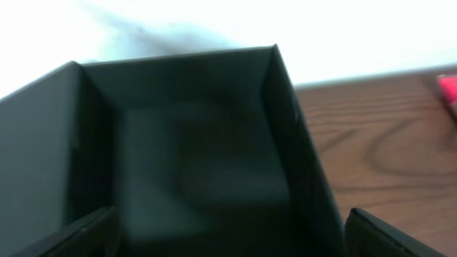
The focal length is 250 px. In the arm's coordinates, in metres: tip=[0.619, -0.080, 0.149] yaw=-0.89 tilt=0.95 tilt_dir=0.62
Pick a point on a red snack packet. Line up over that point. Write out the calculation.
Red snack packet: at (454, 84)
Where the gripper would land: (215, 246)
Error right in the image ≈ 0.290 m
Error up in the image ≈ 0.183 m
Image right, in the arm's axes = (cos(yaw), sin(yaw)) = (cos(-0.89), sin(-0.89)) = (0.629, -0.777)
Image up, in the arm's axes = (-sin(yaw), cos(yaw)) = (0.777, 0.629)
Move = error right · image right + error up · image up = 0.290 · (0.629, -0.777) + 0.183 · (0.777, 0.629) = (0.325, -0.110) m
New position = tip + move = (0.619, -0.080) + (0.325, -0.110) = (0.944, -0.190) m
Length of the move = √(0.325² + (-0.110)²) = 0.343 m
Lined up before the move (within 0.02 m)? 0.343 ≥ 0.02, so no
